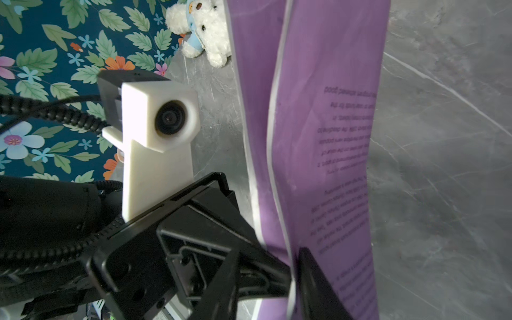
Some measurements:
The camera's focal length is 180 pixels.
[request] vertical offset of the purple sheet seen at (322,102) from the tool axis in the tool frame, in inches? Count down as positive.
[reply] -2.7
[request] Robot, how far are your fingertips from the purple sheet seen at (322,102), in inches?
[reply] 3.3
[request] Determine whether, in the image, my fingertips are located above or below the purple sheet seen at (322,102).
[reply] below
